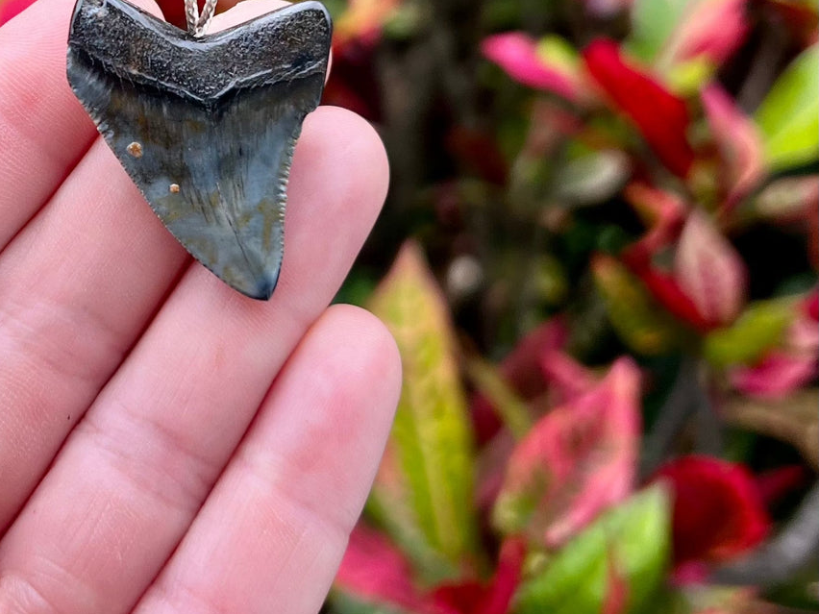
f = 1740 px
the yellow-green leaf @ (x=429, y=407) estimated length: 10.0 centimetres
the red leaf @ (x=573, y=460) measured width: 3.5 centimetres
the red leaf @ (x=573, y=460) depth value: 52.9 centimetres
d(the red leaf @ (x=573, y=460), the yellow-green leaf @ (x=429, y=407)): 4.6 centimetres
